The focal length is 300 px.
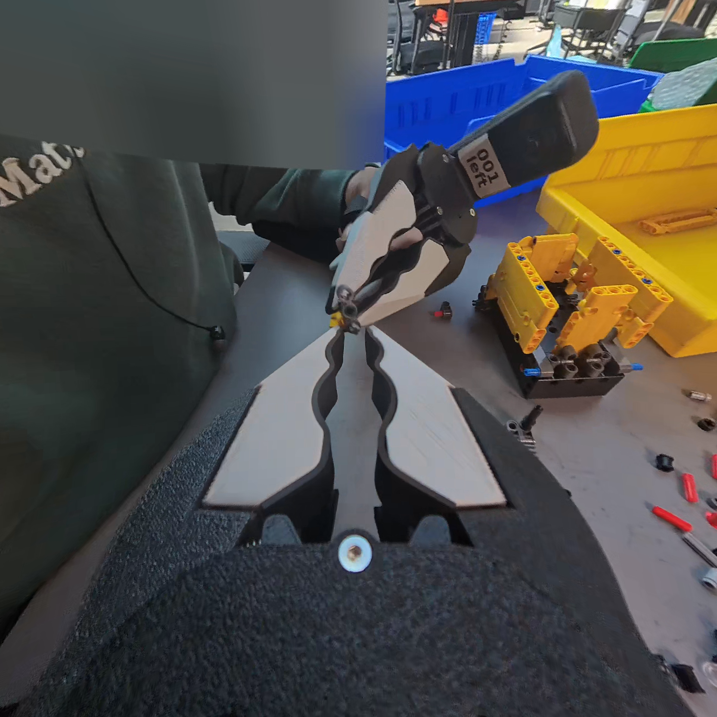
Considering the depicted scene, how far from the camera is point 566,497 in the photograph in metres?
0.065

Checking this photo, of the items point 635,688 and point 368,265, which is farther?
point 368,265

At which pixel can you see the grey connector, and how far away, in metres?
(349, 308), 0.156 metres

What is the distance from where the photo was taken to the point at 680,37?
213.5cm

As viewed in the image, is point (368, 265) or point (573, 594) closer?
point (573, 594)

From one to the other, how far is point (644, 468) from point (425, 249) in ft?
0.638

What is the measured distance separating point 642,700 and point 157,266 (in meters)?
0.270

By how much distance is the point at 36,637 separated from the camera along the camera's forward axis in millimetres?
153

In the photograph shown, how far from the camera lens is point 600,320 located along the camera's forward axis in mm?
181

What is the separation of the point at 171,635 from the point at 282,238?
372mm

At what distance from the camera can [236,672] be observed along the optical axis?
39 millimetres

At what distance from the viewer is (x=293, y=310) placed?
29.6 cm

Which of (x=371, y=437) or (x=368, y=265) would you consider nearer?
(x=368, y=265)

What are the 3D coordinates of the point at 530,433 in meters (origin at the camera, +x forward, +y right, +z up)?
(0.196, 0.112, -0.049)

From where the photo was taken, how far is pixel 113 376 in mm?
186

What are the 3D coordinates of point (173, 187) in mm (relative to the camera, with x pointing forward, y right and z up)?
(223, -137, 127)

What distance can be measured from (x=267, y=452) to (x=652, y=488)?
22.9 centimetres

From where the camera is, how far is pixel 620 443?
0.196 meters
